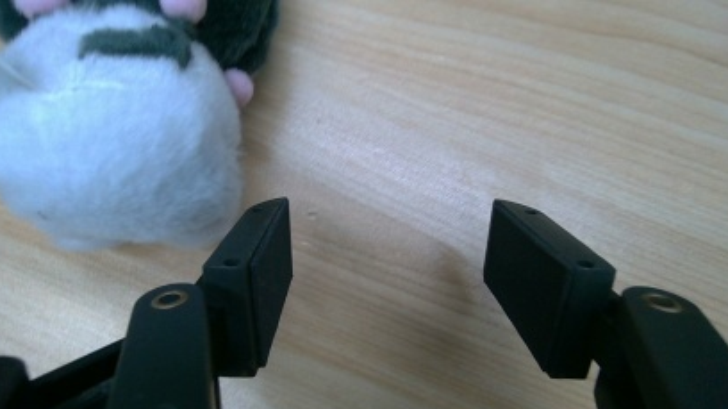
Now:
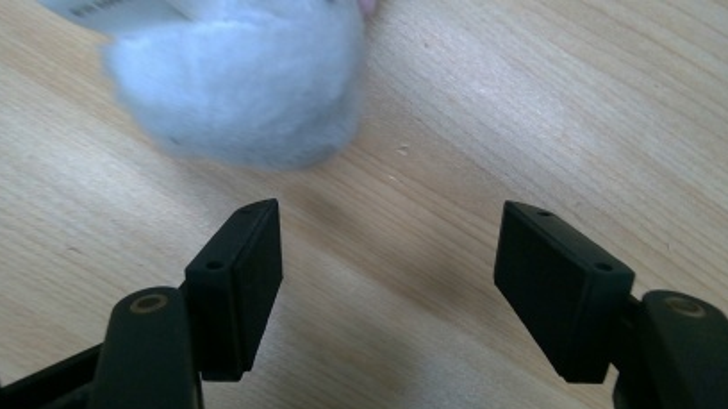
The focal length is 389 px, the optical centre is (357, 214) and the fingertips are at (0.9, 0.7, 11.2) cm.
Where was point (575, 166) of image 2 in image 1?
[483, 202]
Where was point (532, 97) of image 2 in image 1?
[425, 147]
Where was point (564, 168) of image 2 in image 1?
[474, 205]
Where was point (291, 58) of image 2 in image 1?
[139, 113]
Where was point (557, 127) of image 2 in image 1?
[456, 169]
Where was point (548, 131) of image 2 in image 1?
[449, 174]
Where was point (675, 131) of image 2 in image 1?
[565, 154]
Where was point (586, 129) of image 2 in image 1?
[483, 166]
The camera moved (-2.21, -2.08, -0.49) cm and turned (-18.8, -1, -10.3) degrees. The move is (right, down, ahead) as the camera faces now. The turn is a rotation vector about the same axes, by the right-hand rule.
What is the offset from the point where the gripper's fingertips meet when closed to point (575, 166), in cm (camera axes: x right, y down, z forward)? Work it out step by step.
Same point in image 1: (483, 202)
Lens distortion: small
With the camera's turn undone = (483, 202) rotated by (18.8, 1, 10.3) degrees = (510, 94)
Shift in y = 94 - 166 = -72 px
Pixels from centre = 94 - 214 = -120 px
Depth = (focal length × move down - pixels from centre × move ahead) / shift = (389 × (-2.08) - (-120) × (-0.49)) / (-72) = (-809.12 - 58.8) / (-72) = -867.92 / (-72) = 12.1 cm
Right of the camera = (x - centre x) × depth / focal length = (575 - 357) × 12.1 / 389 = 6.8 cm
Down from the camera = (y - centre y) × depth / focal length = (166 - 214) × 12.1 / 389 = -1.5 cm
From the fingertips = (right, down, depth) - fingertips = (6.8, -1.5, 12.1) - (0.9, 0.7, 11.2) = (5.9, -2.2, 0.9) cm
Is that point where the fingertips would close? no
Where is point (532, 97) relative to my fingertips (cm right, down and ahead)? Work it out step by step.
Same point in image 1: (425, 147)
Lens distortion: small
With the camera's turn undone = (425, 147) rotated by (18.8, 1, 10.3) degrees = (465, 19)
Shift in y = 19 - 97 = -78 px
Pixels from centre = 19 - 214 = -195 px
Depth = (focal length × move down - pixels from centre × move ahead) / shift = (389 × (-2.08) - (-195) × (-0.49)) / (-78) = (-809.12 - 95.55) / (-78) = -904.67 / (-78) = 11.6 cm
Right of the camera = (x - centre x) × depth / focal length = (532 - 357) × 11.6 / 389 = 5.2 cm
Down from the camera = (y - centre y) × depth / focal length = (97 - 214) × 11.6 / 389 = -3.5 cm
From the fingertips = (right, down, depth) - fingertips = (5.2, -3.5, 11.6) - (0.9, 0.7, 11.2) = (4.3, -4.2, 0.4) cm
Is that point where the fingertips would close? no
